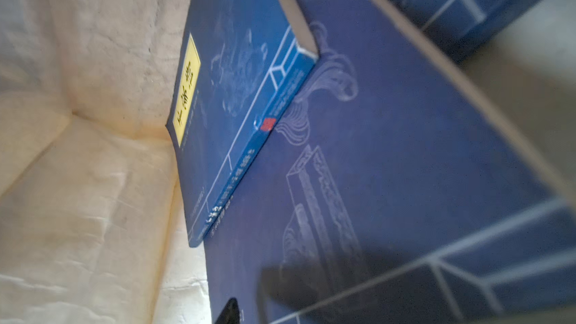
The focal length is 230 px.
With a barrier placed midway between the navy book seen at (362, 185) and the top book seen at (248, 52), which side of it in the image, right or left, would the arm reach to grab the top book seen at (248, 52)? Left
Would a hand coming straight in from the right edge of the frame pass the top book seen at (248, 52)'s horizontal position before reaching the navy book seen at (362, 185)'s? No
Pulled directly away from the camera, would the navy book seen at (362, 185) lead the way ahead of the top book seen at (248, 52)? No
